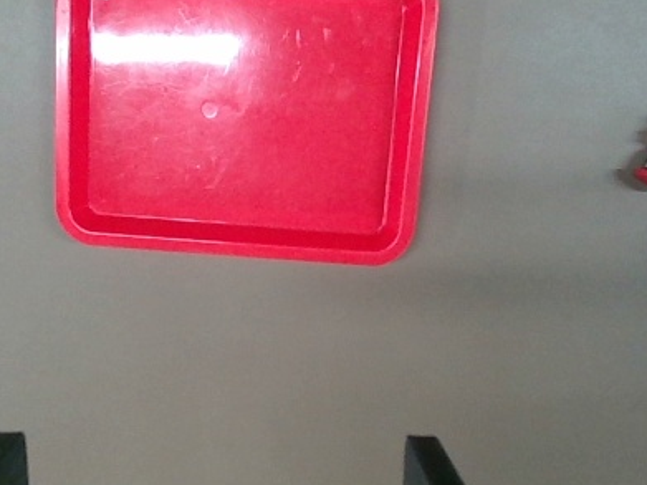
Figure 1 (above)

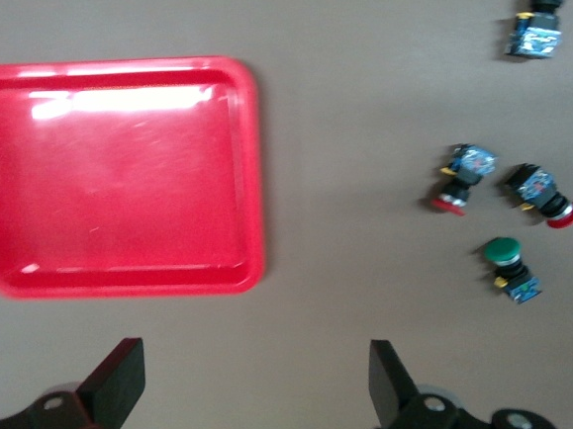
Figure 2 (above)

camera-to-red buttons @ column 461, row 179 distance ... 16.7 in
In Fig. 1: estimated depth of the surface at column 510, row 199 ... 24.8 in
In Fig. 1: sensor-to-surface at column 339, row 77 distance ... 23.3 in
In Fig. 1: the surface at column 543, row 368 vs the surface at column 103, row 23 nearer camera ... the surface at column 103, row 23
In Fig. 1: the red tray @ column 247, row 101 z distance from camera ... 23.3 in
